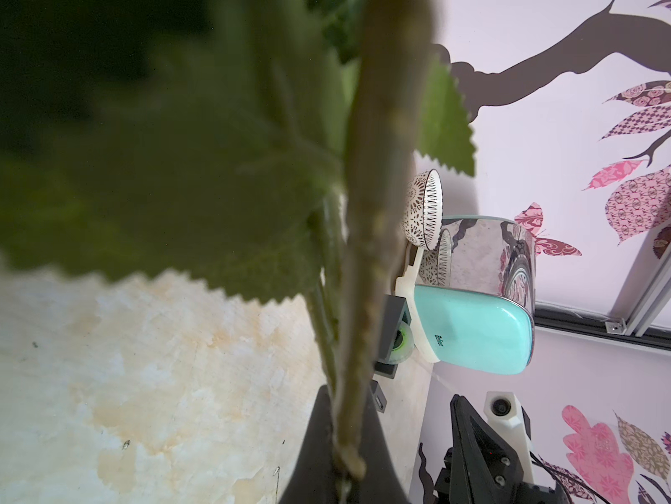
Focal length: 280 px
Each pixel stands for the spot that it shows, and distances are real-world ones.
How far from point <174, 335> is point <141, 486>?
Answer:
Roughly 7.5 centimetres.
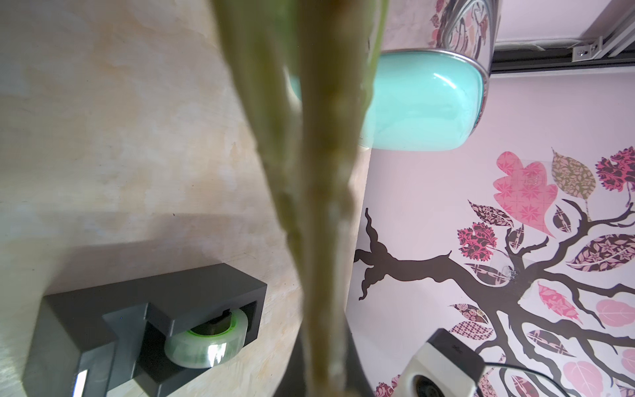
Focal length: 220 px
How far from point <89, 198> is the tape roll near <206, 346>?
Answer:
Roughly 10.3 centimetres.
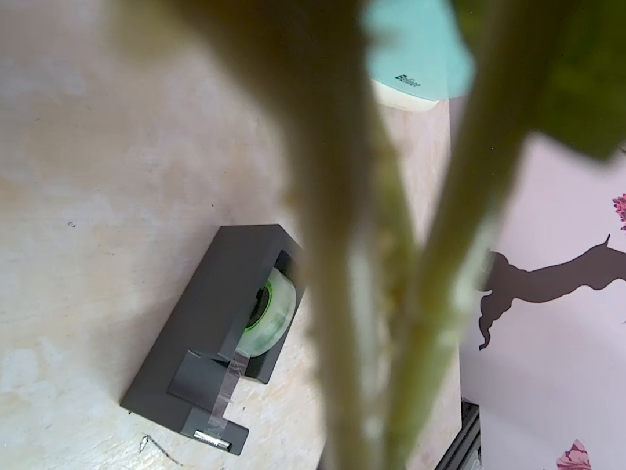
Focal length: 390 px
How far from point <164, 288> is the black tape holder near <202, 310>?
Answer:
Roughly 3.0 centimetres.
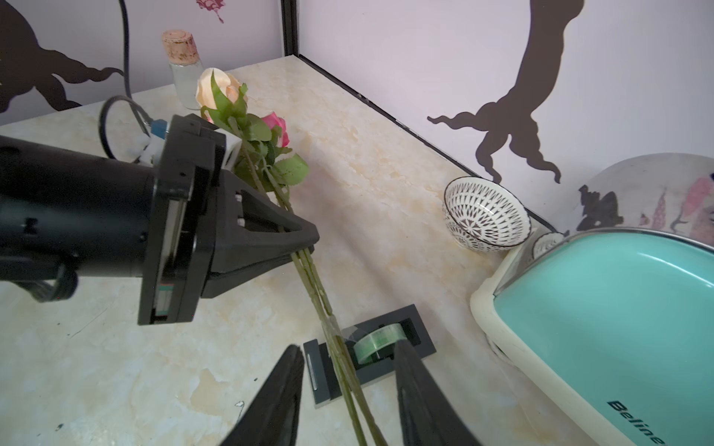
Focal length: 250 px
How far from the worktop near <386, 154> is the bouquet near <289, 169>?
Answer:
Roughly 27.9 centimetres.
